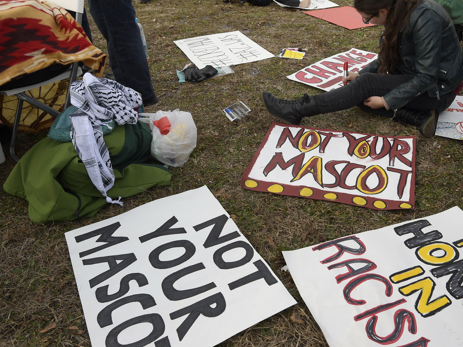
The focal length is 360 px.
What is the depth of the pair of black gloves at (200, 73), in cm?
313.3
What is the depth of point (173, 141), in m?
2.188
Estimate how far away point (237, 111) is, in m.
2.695
